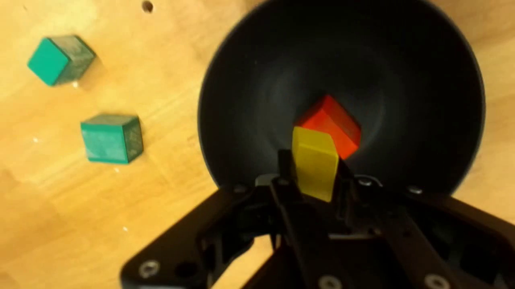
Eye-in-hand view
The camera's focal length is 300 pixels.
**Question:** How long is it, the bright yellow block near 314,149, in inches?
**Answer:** It's 1.4 in long.

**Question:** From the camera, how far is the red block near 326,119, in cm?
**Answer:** Somewhere near 21.0 cm.

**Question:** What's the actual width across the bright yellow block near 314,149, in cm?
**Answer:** My estimate is 2.1 cm.

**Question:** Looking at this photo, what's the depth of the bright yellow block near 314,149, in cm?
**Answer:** Roughly 14.6 cm from the viewpoint.

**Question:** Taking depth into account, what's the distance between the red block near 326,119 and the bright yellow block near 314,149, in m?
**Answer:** Close to 0.070 m.

